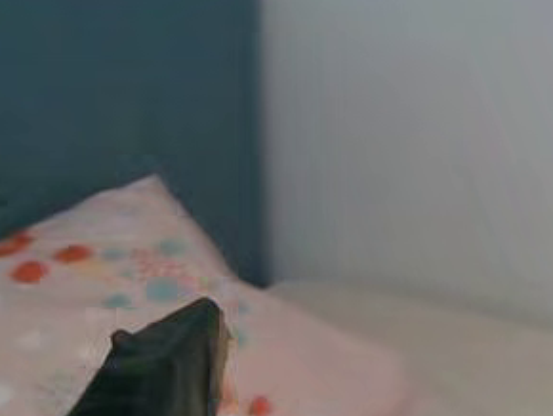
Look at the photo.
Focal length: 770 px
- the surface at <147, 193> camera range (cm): 85.2
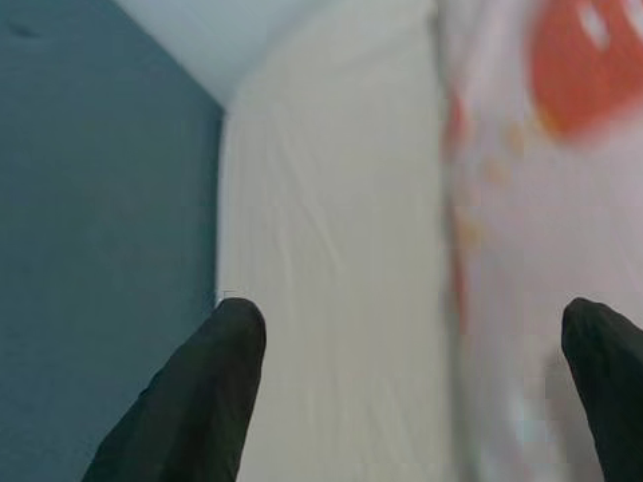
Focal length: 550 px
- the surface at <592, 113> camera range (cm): 14.5
